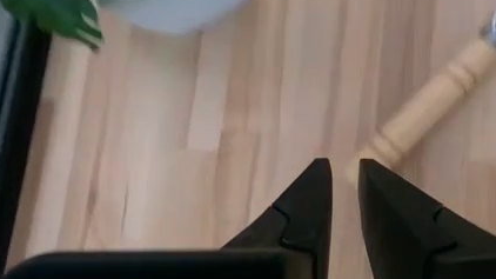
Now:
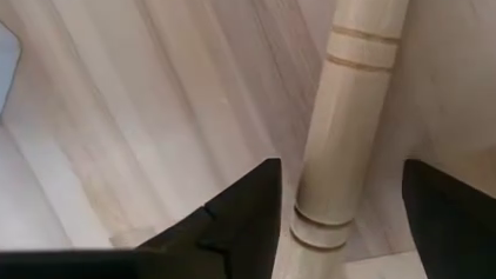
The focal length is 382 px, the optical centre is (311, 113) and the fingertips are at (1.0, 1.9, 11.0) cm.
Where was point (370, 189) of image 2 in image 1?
[420, 148]
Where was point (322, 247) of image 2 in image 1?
[383, 154]
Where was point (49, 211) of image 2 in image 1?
[188, 101]
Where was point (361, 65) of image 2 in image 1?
[457, 80]
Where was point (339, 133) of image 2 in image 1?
[426, 107]
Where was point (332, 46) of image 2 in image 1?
[450, 66]
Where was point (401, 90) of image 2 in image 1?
[463, 108]
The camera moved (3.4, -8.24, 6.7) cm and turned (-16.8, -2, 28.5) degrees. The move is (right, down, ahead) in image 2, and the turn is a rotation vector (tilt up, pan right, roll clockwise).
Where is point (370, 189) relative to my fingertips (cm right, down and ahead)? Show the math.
In image 1: (420, 148)
Lens distortion: small
With the camera's turn undone = (420, 148) rotated by (16.8, 2, -28.5) degrees = (414, -24)
Disparity in y = -24 - 189 = -213 px
Pixels from centre = -24 - 113 = -137 px
Depth = (focal length × move down - pixels from centre × move ahead) / disparity = (382 × (-8.24) - (-137) × 6.7) / (-213) = (-3147.68 - (-917.9)) / (-213) = -2229.78 / (-213) = 10.5 cm
Right of the camera = (x - centre x) × depth / focal length = (370 - 311) × 10.5 / 382 = 1.6 cm
Down from the camera = (y - centre y) × depth / focal length = (189 - 113) × 10.5 / 382 = 2.1 cm
Offset = (right, down, depth) - fingertips = (1.6, 2.1, 10.5) - (1.0, 1.9, 11.0) = (0.6, 0.2, -0.5) cm
Between the fingers? yes
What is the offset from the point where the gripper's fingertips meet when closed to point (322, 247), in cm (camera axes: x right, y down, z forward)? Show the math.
In image 1: (383, 154)
Lens distortion: small
With the camera's turn undone = (383, 154) rotated by (16.8, 2, -28.5) degrees = (382, 1)
Disparity in y = 1 - 247 = -246 px
Pixels from centre = 1 - 113 = -112 px
Depth = (focal length × move down - pixels from centre × move ahead) / disparity = (382 × (-8.24) - (-112) × 6.7) / (-246) = (-3147.68 - (-750.4)) / (-246) = -2397.28 / (-246) = 9.7 cm
Right of the camera = (x - centre x) × depth / focal length = (322 - 311) × 9.7 / 382 = 0.3 cm
Down from the camera = (y - centre y) × depth / focal length = (247 - 113) × 9.7 / 382 = 3.4 cm
Offset = (right, down, depth) - fingertips = (0.3, 3.4, 9.7) - (1.0, 1.9, 11.0) = (-0.7, 1.5, -1.3) cm
Between the fingers? maybe
